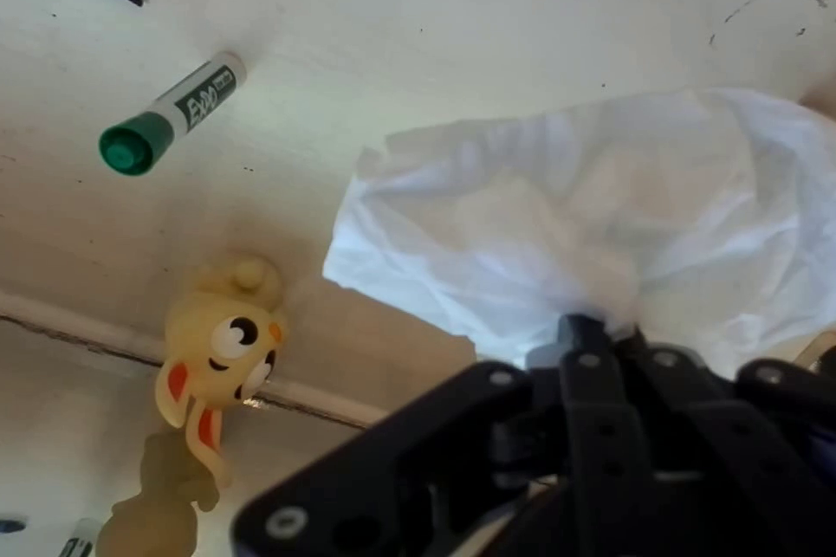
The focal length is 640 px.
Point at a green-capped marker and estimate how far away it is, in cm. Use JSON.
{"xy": [135, 142], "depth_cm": 22.6}
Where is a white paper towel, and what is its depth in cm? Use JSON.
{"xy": [678, 213], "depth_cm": 14.3}
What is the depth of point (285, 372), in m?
0.44
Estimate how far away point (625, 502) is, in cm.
8.0
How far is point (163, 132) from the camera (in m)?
0.24
